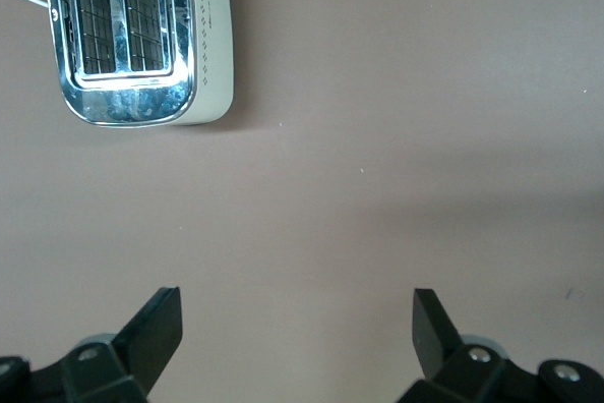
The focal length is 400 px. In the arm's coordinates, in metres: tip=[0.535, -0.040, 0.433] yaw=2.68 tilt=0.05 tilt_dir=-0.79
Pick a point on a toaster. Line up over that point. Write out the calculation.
Toaster: at (138, 1)
Spot straight below the gripper: (328, 183)
Gap right in the image ≈ -0.202 m
Gap up in the image ≈ 0.227 m
Image right, in the arm's axes = (cos(yaw), sin(yaw)) = (cos(2.68), sin(2.68)) = (-0.895, 0.445)
Image up, in the arm's axes = (-sin(yaw), cos(yaw)) = (-0.445, -0.895)
Move = gap right × image right + gap up × image up = -0.202 × (-0.895, 0.445) + 0.227 × (-0.445, -0.895) = (0.080, -0.293) m
New position = tip + move = (0.535, -0.040) + (0.080, -0.293) = (0.615, -0.333) m
Length of the move = √(0.080² + (-0.293)²) = 0.304 m
Lined up to begin with (within 0.02 m)? 0.304 ≥ 0.02, so no
